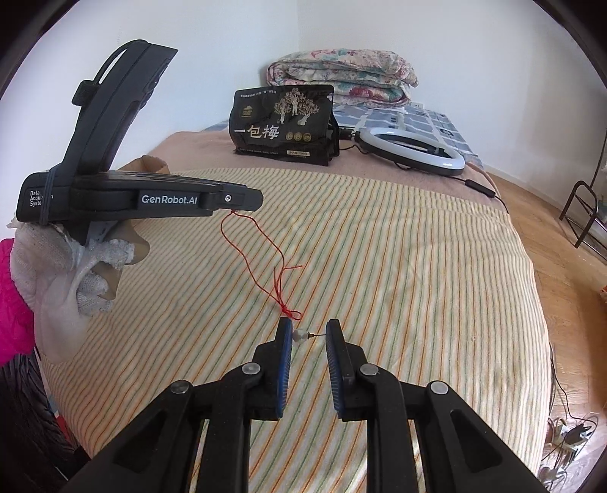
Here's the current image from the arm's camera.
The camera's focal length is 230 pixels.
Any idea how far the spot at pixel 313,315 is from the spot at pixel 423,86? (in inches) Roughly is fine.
roughly 64 inches
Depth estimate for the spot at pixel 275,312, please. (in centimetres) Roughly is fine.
About 20 centimetres.
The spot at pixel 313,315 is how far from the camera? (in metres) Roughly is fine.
It's about 0.20 metres away.
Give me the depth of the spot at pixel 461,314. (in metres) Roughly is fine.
Maybe 0.19 metres.
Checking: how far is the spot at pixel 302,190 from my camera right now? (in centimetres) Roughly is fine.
The depth is 33 centimetres.
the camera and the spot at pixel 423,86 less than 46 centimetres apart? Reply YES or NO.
NO
